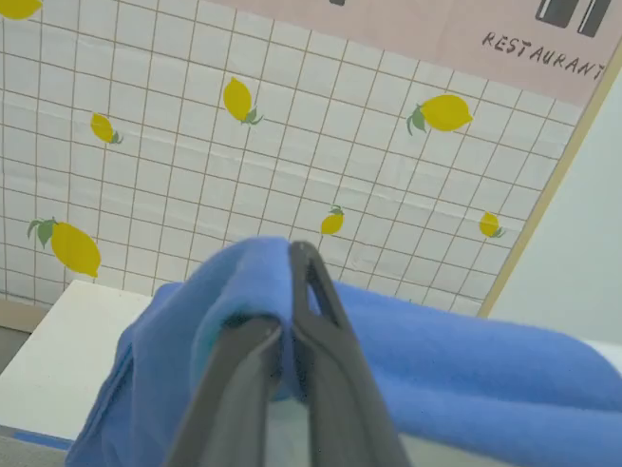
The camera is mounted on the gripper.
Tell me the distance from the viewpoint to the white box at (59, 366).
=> 23.9 in.
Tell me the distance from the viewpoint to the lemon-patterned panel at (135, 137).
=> 25.7 in.
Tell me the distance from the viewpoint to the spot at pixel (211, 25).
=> 23.4 in.
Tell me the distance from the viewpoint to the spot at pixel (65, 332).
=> 26.1 in.
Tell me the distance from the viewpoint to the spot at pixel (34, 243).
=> 28.5 in.
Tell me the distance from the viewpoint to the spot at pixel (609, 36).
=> 25.0 in.
